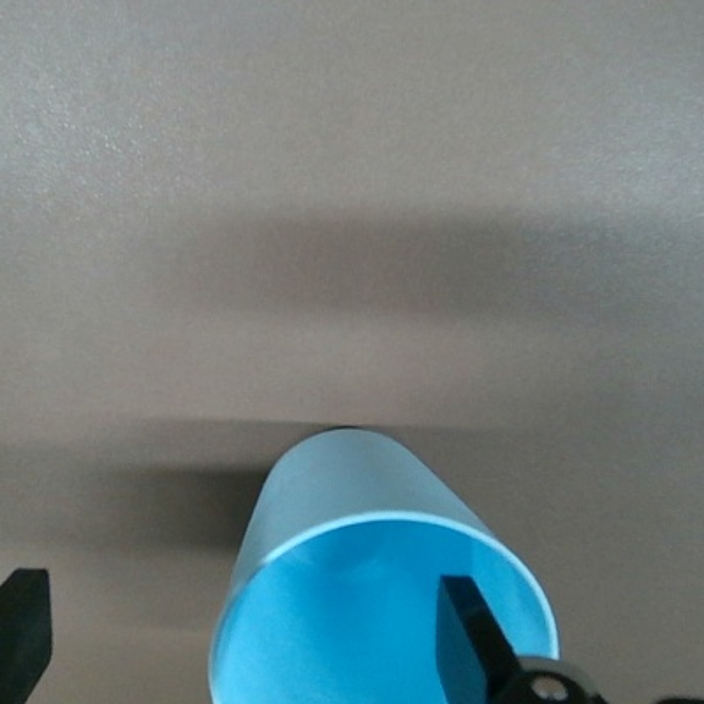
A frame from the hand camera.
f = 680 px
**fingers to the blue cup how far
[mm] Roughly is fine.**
42 millimetres

